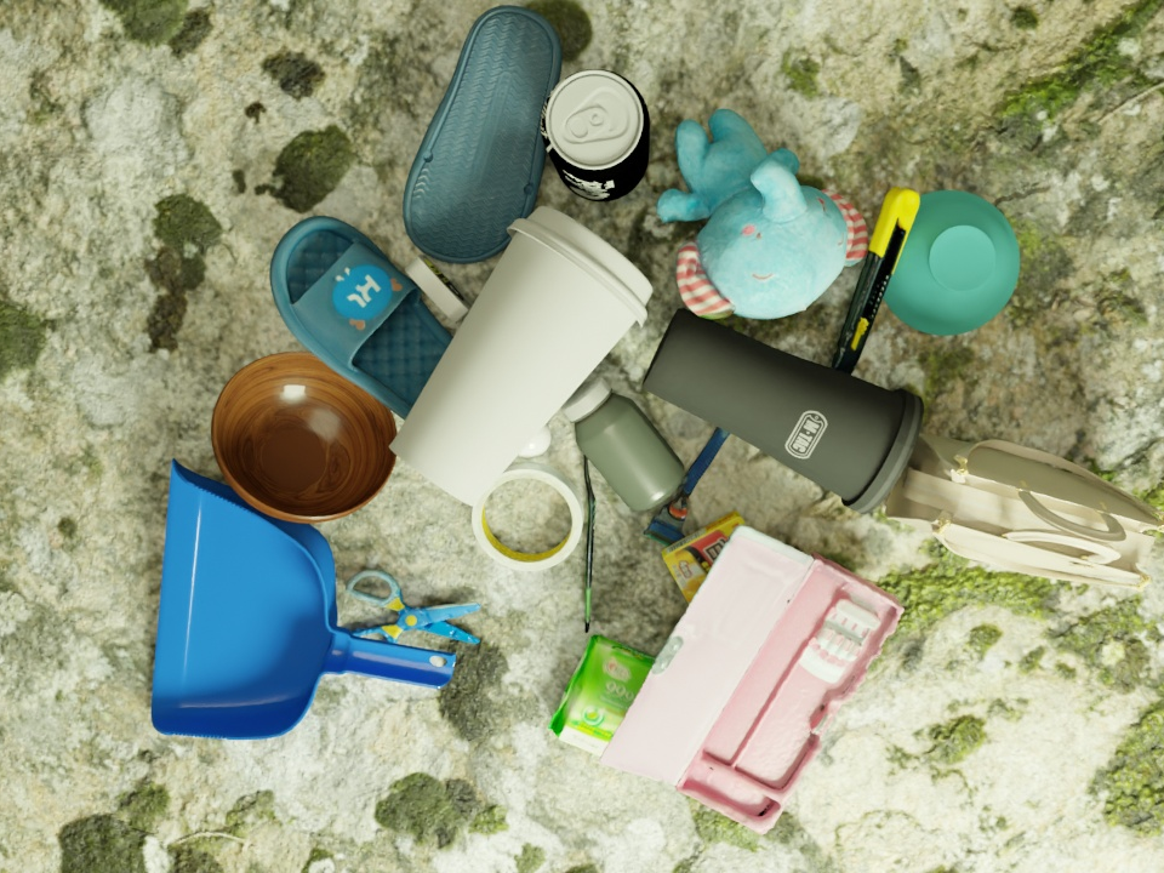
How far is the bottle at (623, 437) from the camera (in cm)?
91.9
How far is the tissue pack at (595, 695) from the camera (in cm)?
96.0
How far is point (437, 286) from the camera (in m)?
0.911
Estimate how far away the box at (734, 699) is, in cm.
91.8
